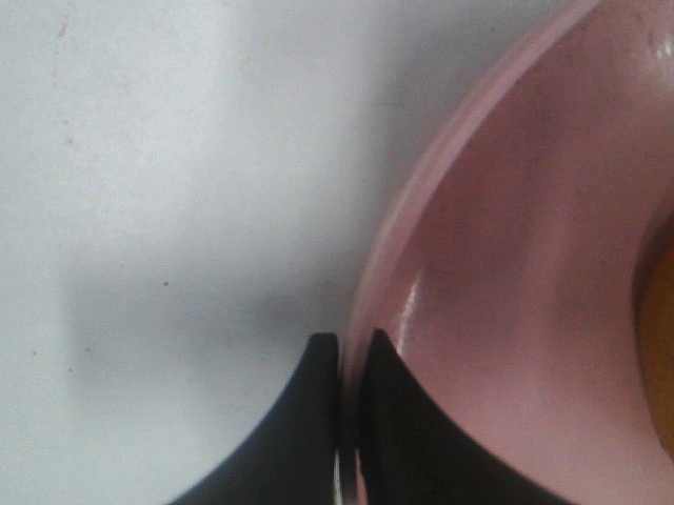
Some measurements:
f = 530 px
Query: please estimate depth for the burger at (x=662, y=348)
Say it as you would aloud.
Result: Thirteen centimetres.
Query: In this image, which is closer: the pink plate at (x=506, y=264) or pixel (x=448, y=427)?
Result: Pixel (x=448, y=427).
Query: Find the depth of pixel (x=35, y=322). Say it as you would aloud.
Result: Twelve centimetres.
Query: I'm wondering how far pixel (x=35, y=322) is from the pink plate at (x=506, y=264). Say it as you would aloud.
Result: Eleven centimetres.
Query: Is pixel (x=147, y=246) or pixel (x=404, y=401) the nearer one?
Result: Pixel (x=404, y=401).
